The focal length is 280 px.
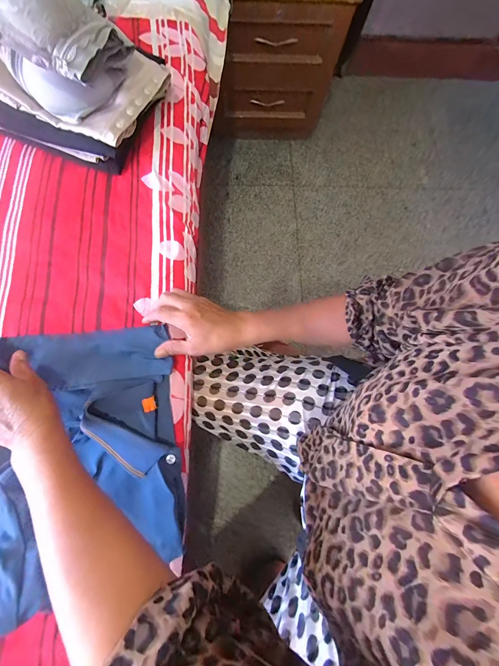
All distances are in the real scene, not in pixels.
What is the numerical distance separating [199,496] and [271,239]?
0.842 m

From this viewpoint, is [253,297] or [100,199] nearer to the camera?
[100,199]

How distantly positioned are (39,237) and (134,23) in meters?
0.513

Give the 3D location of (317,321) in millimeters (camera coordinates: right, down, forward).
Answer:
(97, -20, 419)

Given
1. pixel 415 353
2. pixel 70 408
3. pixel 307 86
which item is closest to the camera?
pixel 415 353

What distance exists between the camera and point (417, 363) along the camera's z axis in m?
0.259

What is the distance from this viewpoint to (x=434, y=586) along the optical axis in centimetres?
17.7

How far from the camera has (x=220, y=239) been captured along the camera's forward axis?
97.1cm

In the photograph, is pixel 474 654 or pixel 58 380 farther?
pixel 58 380

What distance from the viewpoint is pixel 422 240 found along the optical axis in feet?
3.703

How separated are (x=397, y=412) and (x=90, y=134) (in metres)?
0.563

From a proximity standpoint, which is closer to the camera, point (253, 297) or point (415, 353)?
point (415, 353)

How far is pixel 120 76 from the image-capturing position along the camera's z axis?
0.413 meters

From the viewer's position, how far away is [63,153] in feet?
1.489

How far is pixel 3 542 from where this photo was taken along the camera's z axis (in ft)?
1.065

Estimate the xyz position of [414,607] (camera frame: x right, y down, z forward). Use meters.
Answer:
(0.092, 0.154, 0.179)

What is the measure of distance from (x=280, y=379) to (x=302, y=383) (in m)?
0.035

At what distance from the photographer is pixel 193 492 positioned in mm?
806

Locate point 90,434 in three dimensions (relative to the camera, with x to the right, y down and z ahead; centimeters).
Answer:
(-21.3, 13.2, 37.6)

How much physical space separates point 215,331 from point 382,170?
118.1 centimetres

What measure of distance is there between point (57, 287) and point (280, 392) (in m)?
0.386

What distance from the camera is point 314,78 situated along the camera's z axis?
2.982 feet

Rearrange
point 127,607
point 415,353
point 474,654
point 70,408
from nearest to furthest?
point 474,654 → point 127,607 → point 415,353 → point 70,408
